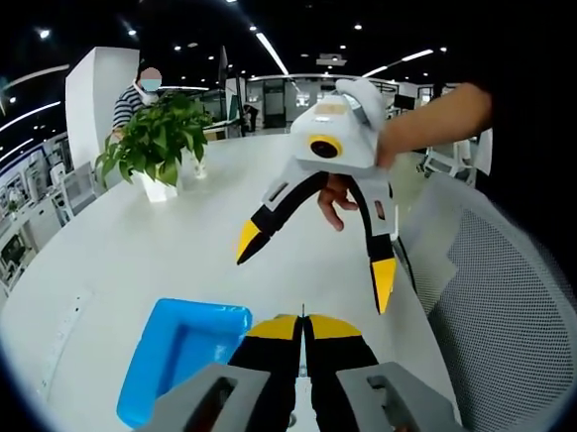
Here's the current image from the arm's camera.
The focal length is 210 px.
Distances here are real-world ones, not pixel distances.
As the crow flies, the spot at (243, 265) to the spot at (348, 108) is 28cm.
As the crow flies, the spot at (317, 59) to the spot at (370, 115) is 600cm.
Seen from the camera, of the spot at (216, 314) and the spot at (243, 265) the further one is the spot at (243, 265).
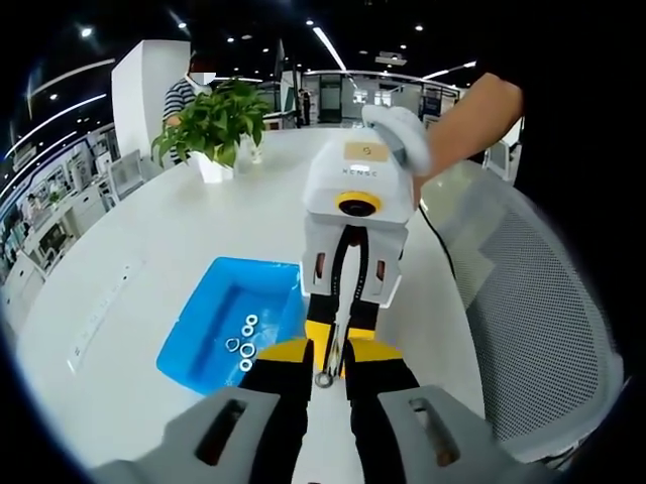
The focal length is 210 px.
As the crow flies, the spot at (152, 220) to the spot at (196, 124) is 30cm.
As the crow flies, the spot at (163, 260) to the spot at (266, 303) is 25cm.
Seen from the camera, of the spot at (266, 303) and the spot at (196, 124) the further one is the spot at (196, 124).
